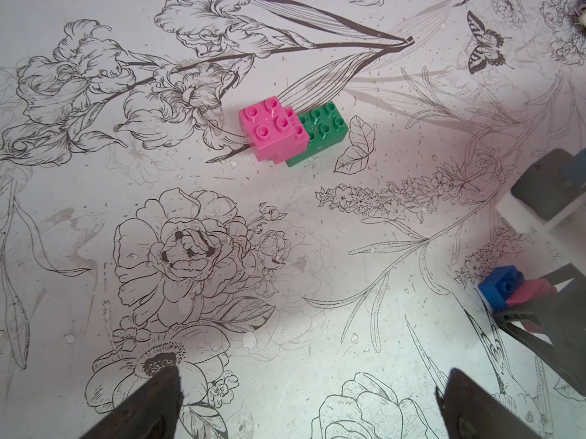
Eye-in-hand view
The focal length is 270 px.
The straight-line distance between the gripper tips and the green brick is 20.4 centimeters.
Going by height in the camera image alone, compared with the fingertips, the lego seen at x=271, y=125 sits higher.
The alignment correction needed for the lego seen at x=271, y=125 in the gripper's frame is 3.0 centimeters to the left and 6.5 centimeters up.
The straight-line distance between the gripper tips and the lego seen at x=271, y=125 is 15.9 centimeters.
